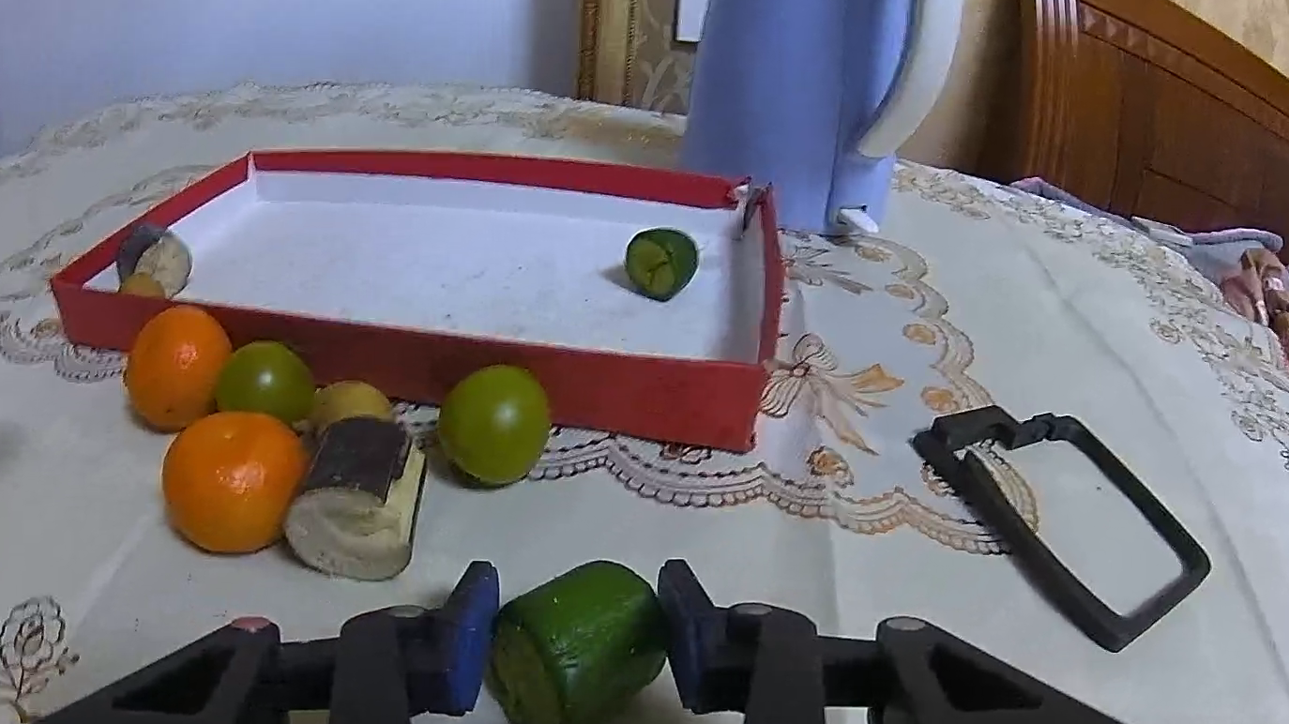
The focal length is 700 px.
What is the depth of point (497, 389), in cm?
20.9
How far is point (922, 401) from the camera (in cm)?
27.1
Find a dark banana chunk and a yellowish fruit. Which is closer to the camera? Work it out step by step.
Dark banana chunk: at (157, 255), depth: about 28.6 cm
Yellowish fruit: at (349, 402), depth: about 20.8 cm
Depths: 20.8 < 28.6
Answer: yellowish fruit
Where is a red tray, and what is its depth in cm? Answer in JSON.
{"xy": [436, 368], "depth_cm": 23.3}
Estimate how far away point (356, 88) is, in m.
0.715
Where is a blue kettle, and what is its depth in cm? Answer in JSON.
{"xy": [811, 49], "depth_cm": 35.6}
